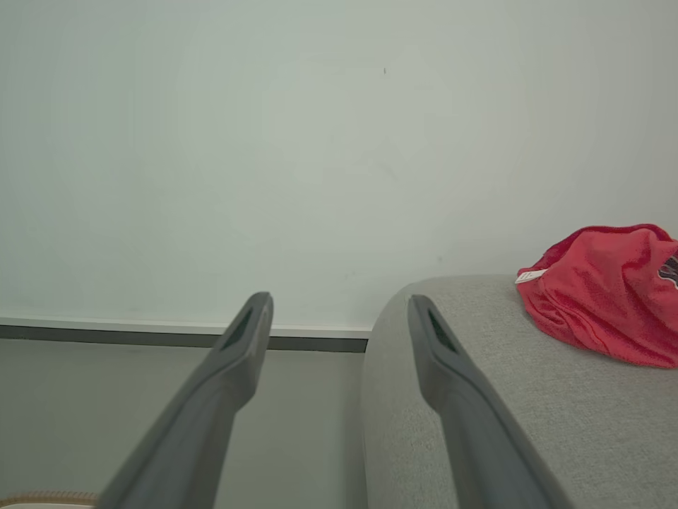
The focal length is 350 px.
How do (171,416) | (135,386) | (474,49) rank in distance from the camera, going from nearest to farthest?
(171,416), (474,49), (135,386)

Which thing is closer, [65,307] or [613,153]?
[613,153]

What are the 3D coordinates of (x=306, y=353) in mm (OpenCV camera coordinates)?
(-82, 243, 833)

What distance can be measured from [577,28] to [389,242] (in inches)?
18.51

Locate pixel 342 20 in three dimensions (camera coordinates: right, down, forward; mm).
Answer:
(6, -368, 567)

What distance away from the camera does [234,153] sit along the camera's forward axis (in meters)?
0.651

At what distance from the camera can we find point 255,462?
1.865 ft

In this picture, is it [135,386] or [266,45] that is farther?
[135,386]

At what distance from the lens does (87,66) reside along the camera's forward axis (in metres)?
0.595

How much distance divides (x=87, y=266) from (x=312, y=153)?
0.551m

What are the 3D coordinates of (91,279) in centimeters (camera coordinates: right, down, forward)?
(-55.0, 5.6, 76.0)

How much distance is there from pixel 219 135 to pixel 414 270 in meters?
0.464

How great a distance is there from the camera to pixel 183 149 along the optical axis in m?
0.649

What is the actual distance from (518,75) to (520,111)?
56mm

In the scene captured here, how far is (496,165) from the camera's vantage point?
2.138 ft

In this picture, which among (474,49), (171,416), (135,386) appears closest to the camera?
(171,416)

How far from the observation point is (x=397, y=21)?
0.566m

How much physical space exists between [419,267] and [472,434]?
0.694 meters

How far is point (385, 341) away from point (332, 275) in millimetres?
335

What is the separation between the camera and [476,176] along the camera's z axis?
661 mm

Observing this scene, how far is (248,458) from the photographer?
0.575m

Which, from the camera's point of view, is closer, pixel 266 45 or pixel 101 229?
pixel 266 45

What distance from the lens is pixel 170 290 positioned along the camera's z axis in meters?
0.772
